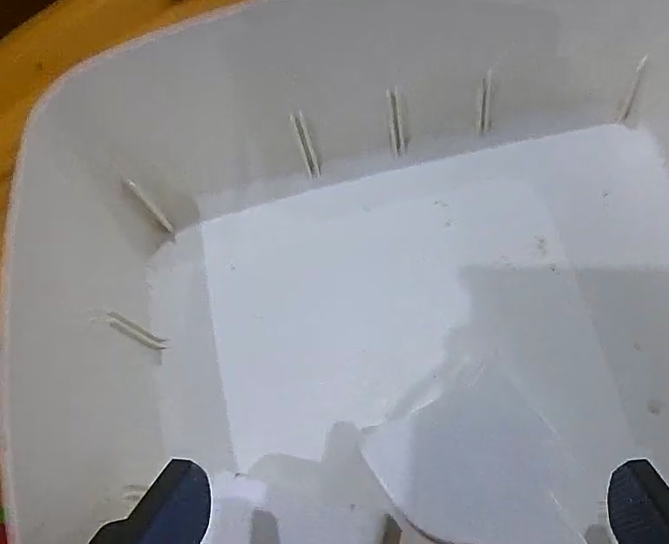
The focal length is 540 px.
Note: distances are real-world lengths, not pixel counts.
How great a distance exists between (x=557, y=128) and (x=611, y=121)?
29 mm

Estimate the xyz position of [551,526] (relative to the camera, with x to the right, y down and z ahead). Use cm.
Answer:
(6.4, 7.6, 13.8)

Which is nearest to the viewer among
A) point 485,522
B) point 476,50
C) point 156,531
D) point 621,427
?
point 156,531

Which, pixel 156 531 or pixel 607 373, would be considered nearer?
pixel 156 531

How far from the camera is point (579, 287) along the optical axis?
18.8cm

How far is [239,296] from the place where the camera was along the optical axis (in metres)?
0.210

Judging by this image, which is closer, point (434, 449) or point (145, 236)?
point (434, 449)

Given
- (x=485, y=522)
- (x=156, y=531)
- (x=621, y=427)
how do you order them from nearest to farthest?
(x=156, y=531) < (x=485, y=522) < (x=621, y=427)

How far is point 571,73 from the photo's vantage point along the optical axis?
198mm

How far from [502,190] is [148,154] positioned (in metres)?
0.142

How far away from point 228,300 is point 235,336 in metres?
0.015

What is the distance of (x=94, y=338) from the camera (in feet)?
0.537

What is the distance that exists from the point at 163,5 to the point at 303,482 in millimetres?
315

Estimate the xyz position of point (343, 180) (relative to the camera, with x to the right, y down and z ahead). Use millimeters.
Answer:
(3, -38, 225)

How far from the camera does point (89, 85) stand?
0.164 m

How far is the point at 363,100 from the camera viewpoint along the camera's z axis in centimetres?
20.0

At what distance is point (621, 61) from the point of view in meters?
0.192

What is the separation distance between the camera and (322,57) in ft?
0.589

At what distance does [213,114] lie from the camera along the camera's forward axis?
190 millimetres

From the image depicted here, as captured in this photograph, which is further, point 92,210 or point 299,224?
point 299,224

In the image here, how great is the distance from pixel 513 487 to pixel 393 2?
161 mm

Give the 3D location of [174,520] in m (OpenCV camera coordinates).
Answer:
(-0.032, 0.047, 0.093)

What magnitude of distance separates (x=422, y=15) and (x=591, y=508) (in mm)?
180
